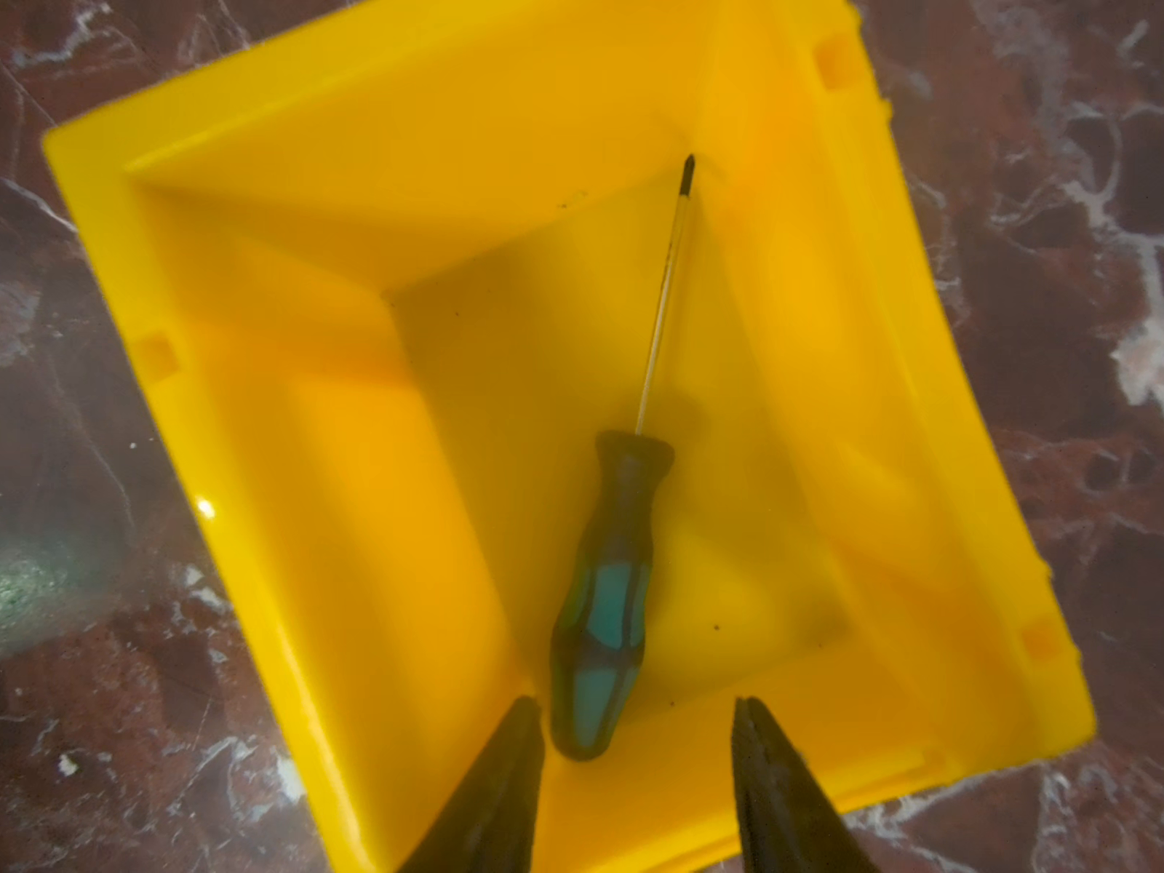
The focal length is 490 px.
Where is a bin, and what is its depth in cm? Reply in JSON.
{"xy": [254, 249], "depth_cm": 9.8}
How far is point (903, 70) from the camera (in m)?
0.14
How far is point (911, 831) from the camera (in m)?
0.16
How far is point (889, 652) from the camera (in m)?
0.13
